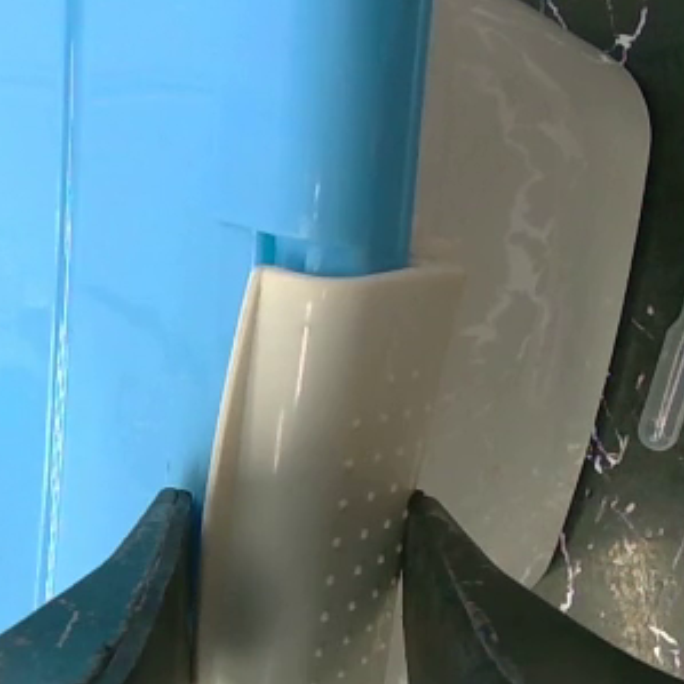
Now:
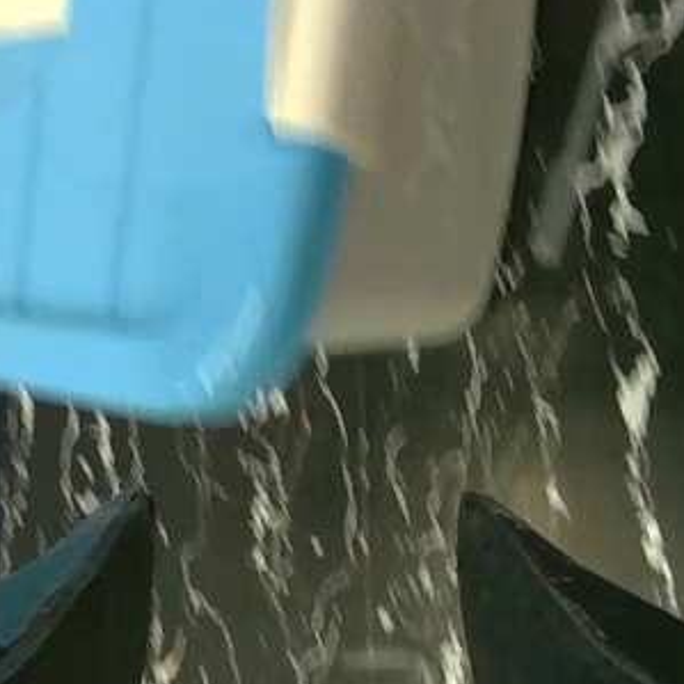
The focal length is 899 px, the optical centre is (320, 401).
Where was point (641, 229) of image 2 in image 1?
out of view
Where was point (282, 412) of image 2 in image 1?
hidden
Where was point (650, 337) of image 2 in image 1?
out of view
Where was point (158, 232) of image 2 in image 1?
hidden
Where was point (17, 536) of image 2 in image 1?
hidden
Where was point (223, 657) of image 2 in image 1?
out of view
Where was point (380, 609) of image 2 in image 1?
out of view
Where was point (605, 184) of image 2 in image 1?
out of view
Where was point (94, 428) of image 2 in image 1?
hidden
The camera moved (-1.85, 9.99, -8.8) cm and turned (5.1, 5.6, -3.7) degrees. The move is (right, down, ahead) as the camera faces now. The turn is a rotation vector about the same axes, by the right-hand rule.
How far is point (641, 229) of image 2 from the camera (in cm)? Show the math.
Same point in image 1: out of view, so can't triangulate
Estimated depth ≈ 34.8 cm
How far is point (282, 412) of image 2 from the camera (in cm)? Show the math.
Same point in image 1: hidden, so can't triangulate
Estimated depth ≈ 44.8 cm
